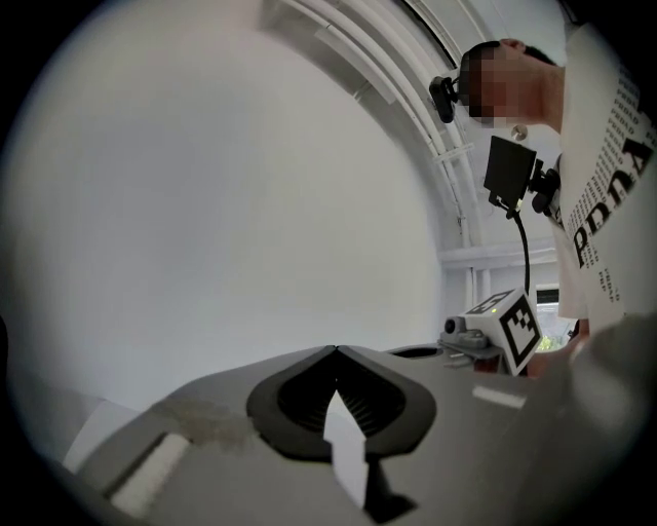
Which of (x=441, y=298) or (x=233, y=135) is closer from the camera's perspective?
(x=233, y=135)

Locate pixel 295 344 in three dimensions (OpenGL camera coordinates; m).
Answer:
(-0.116, -0.260, -0.466)

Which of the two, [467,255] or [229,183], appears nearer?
[229,183]

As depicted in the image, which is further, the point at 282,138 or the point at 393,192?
the point at 393,192

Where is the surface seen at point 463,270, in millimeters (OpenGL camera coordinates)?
(1618, -71, -1557)

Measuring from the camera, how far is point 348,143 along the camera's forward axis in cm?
71.1

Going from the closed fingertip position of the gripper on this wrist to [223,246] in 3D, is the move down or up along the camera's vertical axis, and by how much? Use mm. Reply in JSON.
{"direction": "up", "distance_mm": 103}

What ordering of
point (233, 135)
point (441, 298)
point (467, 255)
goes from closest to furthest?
point (233, 135), point (467, 255), point (441, 298)

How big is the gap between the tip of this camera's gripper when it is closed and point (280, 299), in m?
0.38

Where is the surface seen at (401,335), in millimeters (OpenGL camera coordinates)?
(463, -461, -911)

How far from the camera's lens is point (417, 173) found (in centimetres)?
134.7

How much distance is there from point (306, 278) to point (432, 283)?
1.36m

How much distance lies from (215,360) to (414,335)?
1.22m

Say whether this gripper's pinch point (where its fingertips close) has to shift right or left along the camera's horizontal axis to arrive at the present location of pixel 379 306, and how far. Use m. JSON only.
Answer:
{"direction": "right", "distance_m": 0.239}

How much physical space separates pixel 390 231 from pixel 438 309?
4.053ft

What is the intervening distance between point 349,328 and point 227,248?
1.750ft

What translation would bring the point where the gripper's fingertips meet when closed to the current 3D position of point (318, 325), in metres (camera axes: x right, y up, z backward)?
(-0.051, -0.161, -0.417)

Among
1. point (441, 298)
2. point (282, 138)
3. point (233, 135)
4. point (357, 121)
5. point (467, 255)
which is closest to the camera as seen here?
point (233, 135)

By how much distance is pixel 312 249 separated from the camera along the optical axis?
0.53m

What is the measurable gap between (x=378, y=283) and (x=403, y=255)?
1.163ft

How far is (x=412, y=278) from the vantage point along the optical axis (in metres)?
1.03

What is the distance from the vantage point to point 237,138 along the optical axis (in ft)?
1.23

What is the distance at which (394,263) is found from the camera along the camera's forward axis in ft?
2.88

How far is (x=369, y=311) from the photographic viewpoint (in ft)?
2.32

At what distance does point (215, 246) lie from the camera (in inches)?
13.59

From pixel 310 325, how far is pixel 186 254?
422 mm

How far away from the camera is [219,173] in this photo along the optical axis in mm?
347
